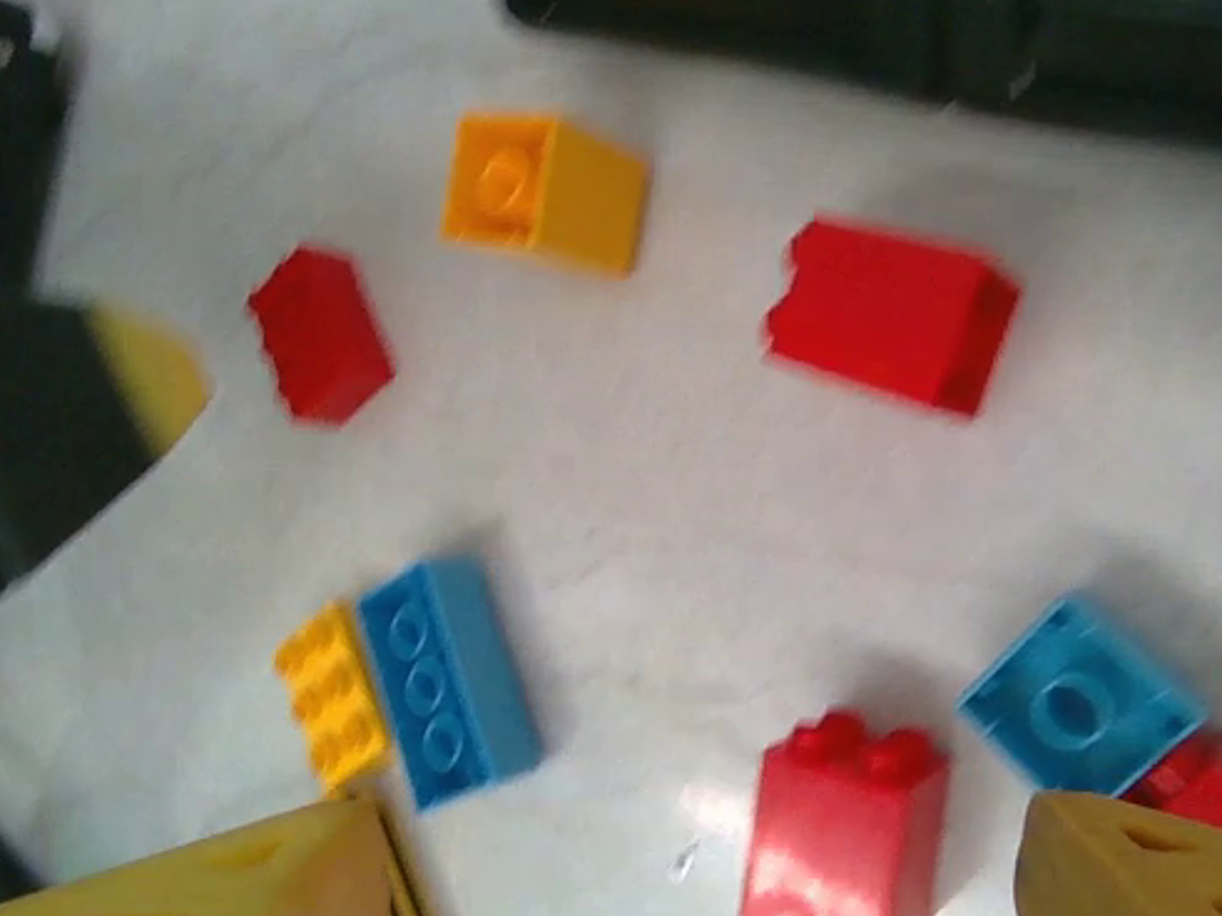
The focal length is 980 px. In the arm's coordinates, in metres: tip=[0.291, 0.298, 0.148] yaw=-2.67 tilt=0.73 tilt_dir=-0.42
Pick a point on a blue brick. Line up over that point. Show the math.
Blue brick: pixel (1078, 703)
Going straight down, the gripper lands at: (985, 704)
Gap right in the image ≈ 0.017 m
Gap up in the image ≈ 0.001 m
Image right, in the arm's axes = (cos(yaw), sin(yaw)) = (cos(-2.67), sin(-2.67)) = (-0.891, -0.454)
Image up, in the arm's axes = (-sin(yaw), cos(yaw)) = (0.454, -0.891)
Move = gap right · image right + gap up · image up = 0.017 · (-0.891, -0.454) + 0.001 · (0.454, -0.891) = (-0.015, -0.009) m
Goal = tip + move = (0.291, 0.298) + (-0.015, -0.009) = (0.276, 0.289) m
Distance to move = √((-0.015)² + (-0.009)²) = 0.017 m
Lined up before moving (within 0.02 m)? 0.017 < 0.02, so yes
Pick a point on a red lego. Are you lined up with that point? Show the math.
Red lego: pixel (839, 872)
Going straight down, the gripper lands at: (985, 704)
Gap right in the image ≈ -0.027 m
Gap up in the image ≈ -0.033 m
Image right, in the arm's axes = (cos(yaw), sin(yaw)) = (cos(-2.67), sin(-2.67)) = (-0.891, -0.454)
Image up, in the arm's axes = (-sin(yaw), cos(yaw)) = (0.454, -0.891)
Move = gap right · image right + gap up · image up = -0.027 · (-0.891, -0.454) + (-0.033) · (0.454, -0.891) = (0.009, 0.042) m
Goal = tip + move = (0.291, 0.298) + (0.009, 0.042) = (0.300, 0.340) m
Distance to move = √(0.009² + 0.042²) = 0.043 m
Lined up (within 0.02 m)? 0.043 ≥ 0.02, so no
